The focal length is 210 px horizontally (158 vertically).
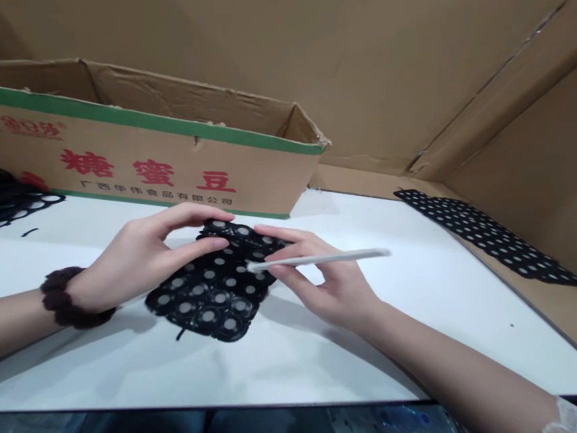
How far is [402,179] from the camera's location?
2.131 ft

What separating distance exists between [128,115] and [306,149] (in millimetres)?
188

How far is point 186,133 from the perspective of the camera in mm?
214

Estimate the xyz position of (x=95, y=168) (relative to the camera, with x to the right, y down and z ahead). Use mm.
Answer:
(-242, -80, 244)

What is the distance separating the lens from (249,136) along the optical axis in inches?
8.89

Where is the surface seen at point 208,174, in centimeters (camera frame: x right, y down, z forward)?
(-10.2, -7.1, 26.0)

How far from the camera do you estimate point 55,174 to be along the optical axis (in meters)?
0.25

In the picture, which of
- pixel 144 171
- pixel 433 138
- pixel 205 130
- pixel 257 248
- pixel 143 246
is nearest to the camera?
pixel 143 246

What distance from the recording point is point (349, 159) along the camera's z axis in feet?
2.02

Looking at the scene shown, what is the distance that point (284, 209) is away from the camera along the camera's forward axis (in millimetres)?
345

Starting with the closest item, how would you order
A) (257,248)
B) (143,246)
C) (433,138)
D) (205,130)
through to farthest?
(143,246), (257,248), (205,130), (433,138)

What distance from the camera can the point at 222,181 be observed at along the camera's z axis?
271 mm

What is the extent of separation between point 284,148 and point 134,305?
0.850 feet

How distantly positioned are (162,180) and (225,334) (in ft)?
0.80

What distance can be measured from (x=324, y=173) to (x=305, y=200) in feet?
0.55

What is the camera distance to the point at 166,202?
295 millimetres

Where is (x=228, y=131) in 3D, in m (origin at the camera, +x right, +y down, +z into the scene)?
(-0.064, -0.119, 0.219)

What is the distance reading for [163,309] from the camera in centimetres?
18.6

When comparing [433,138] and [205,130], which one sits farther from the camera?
[433,138]

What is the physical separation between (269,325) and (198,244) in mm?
127

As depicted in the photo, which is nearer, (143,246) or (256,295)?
(143,246)

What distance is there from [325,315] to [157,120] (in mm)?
281

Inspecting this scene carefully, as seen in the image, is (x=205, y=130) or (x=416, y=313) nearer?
(x=205, y=130)
